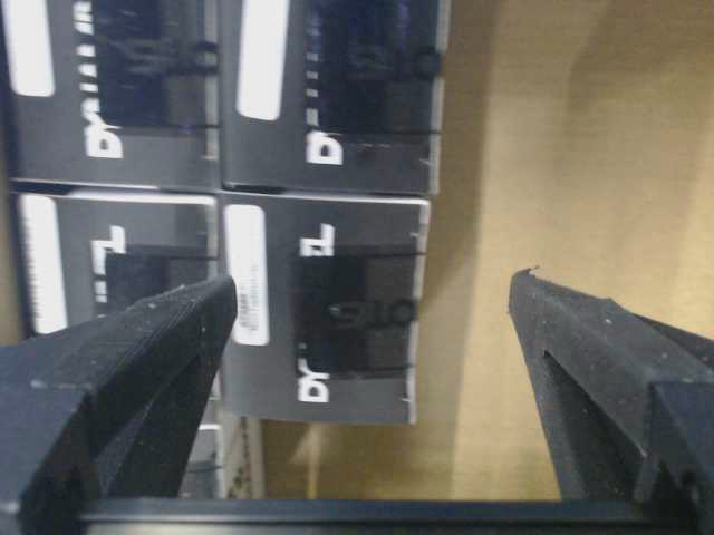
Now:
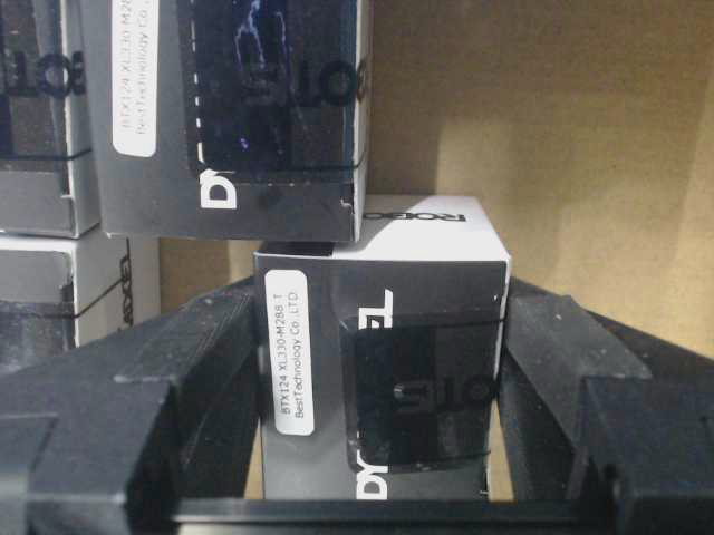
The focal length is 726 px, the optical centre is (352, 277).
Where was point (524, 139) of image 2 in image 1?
[562, 115]
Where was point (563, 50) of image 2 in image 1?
[596, 40]
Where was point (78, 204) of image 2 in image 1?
[214, 161]
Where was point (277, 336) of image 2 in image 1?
moved
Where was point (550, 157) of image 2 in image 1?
[584, 131]
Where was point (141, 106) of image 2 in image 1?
[265, 80]
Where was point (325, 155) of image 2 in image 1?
[413, 121]
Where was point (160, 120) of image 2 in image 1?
[282, 94]
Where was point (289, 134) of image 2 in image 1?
[385, 104]
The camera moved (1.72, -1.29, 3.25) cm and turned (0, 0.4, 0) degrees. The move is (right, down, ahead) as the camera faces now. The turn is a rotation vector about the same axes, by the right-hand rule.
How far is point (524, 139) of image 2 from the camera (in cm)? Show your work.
In image 1: (562, 115)
Lens distortion: small
Without the rotation = (562, 115) rotated by (0, -0.4, 0) degrees = (557, 115)
Disparity in x = 557 − 524 = 33 px
Pixels from centre = 557 − 352 = 205 px
Depth = (focal length × move right − pixels from centre × move ahead) / disparity = (726 × 1.72 − 205 × 3.25) / 33 = (1248.72 − 666.25) / 33 = 582.47 / 33 = 17.7 cm
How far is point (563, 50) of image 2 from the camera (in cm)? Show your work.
In image 1: (596, 40)
Lens distortion: small
Without the rotation = (596, 40) rotated by (0, -0.4, 0) degrees = (590, 41)
Disparity in x = 590 − 563 = 27 px
Pixels from centre = 590 − 352 = 238 px
Depth = (focal length × move right − pixels from centre × move ahead) / disparity = (726 × 1.72 − 238 × 3.25) / 27 = (1248.72 − 773.5) / 27 = 475.22 / 27 = 17.6 cm
